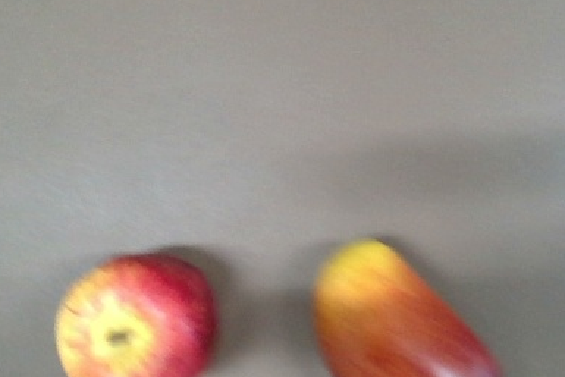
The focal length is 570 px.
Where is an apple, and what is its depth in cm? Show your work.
Pixel: (135, 323)
Edge pixels: (56, 330), (216, 330)
Size in the image = 216 - 56 = 160 px
Real size ~ 6.8 cm
Distance from the camera = focal length * real size / size in the image = 570 * 6.8 / 160 = 24.2 cm
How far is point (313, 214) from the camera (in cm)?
29.9
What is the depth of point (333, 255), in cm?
30.0
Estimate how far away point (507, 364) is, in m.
0.299
